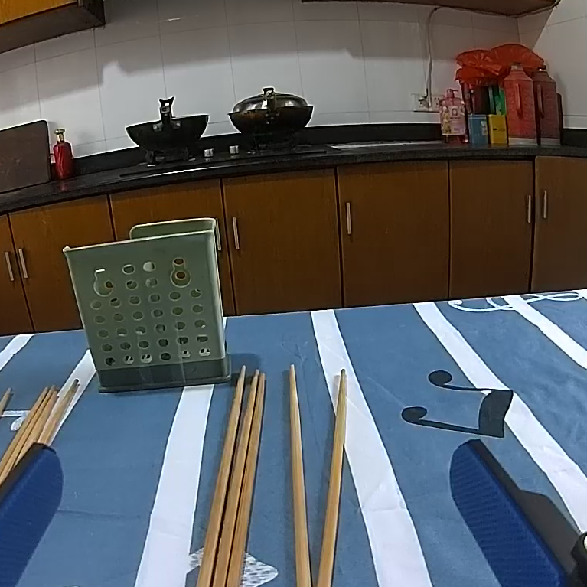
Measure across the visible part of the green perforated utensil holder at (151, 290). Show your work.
Physical size ≈ 12.9 cm
Edge pixels: (80, 313), (221, 299)
Size in the image = sqrt((221 - 80)^2 + (313 - 299)^2) = 142 px
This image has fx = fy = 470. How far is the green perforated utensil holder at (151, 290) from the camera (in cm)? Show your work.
Distance from the camera = focal length * physical size / size in the image = 470 * 12.9 / 142 = 42.7 cm
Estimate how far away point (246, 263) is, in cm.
158.1
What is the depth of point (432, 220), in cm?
156.4
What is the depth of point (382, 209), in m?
1.542
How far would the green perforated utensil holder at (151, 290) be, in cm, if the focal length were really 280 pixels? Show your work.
Distance from the camera = focal length * physical size / size in the image = 280 * 12.9 / 142 = 25.4 cm
